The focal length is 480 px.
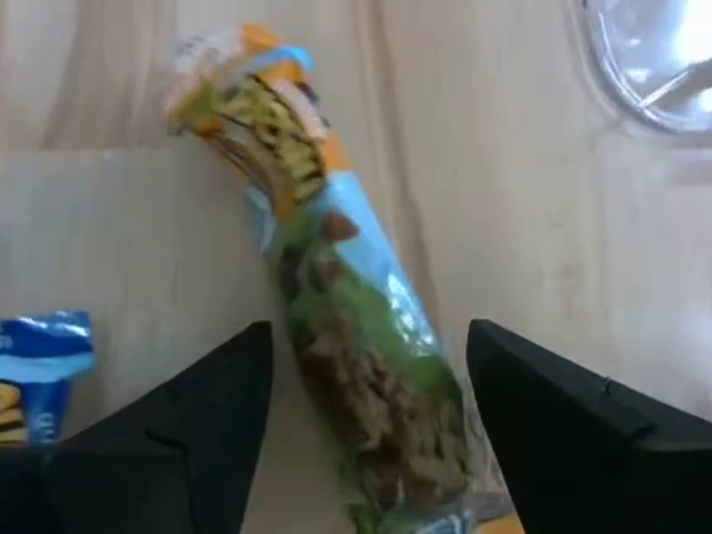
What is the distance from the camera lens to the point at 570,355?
126 mm

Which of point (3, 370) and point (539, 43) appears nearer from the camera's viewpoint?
point (3, 370)

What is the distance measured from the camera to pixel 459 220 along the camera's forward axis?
128 millimetres

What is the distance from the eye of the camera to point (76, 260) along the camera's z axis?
0.108 m

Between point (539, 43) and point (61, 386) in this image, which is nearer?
point (61, 386)

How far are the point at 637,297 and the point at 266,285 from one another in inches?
3.90

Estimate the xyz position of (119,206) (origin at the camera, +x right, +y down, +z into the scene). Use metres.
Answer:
(-0.057, -0.014, 0.113)

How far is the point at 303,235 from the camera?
0.096m

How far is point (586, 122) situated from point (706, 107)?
0.138 feet

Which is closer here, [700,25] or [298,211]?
[298,211]

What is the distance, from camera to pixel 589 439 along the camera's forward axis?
65 mm

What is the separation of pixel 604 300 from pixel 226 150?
0.104 metres

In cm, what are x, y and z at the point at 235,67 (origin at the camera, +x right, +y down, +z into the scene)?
(-2.5, -4.1, 9.9)

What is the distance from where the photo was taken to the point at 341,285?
0.094 metres

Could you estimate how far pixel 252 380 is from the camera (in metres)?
0.088

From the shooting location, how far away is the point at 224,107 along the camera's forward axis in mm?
98

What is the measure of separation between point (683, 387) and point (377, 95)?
112mm

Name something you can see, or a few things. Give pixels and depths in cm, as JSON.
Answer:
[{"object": "green-yellow bar", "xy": [346, 318], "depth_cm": 9.4}]
